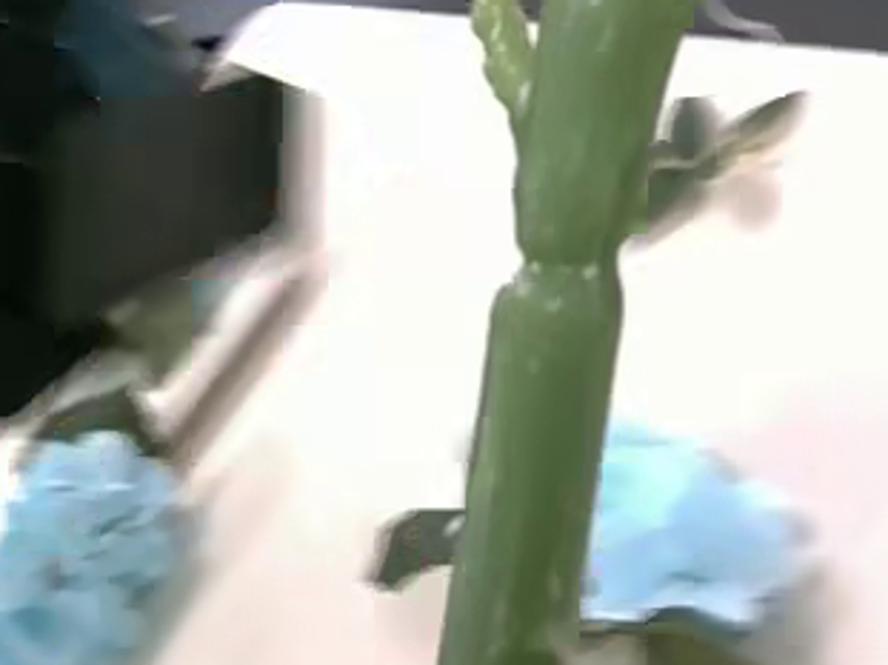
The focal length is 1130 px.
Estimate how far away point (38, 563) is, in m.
0.681
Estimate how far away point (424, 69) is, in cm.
87.7
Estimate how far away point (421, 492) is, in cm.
62.2
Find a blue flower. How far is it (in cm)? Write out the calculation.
Position in the image: (78, 552)
Edge pixels: (6, 519), (142, 641)
Size in the image = sqrt((142 - 6)**2 + (641 - 519)**2) = 183 px
Physical size ~ 11.5 cm
Distance = focal length * physical size / size in the image = 1130 * 11.5 / 183 = 71.0 cm
